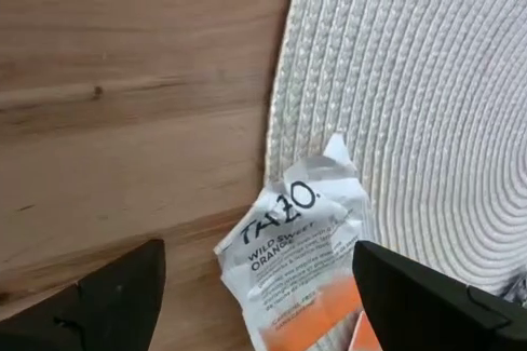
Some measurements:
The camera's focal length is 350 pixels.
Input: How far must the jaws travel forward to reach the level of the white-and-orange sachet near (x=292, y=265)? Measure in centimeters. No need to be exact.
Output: 1
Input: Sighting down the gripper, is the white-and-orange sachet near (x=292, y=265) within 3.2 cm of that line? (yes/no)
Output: Yes
